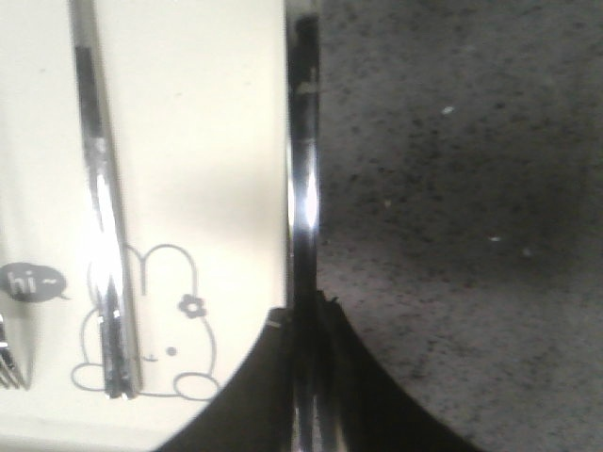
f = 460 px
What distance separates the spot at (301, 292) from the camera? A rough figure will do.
0.10 metres.
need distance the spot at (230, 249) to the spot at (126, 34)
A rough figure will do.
0.10 metres.
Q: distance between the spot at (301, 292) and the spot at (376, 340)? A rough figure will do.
0.11 metres.
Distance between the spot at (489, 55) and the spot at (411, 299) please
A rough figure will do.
0.10 metres.
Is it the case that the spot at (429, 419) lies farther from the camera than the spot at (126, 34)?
No.
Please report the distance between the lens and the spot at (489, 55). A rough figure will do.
0.18 metres.
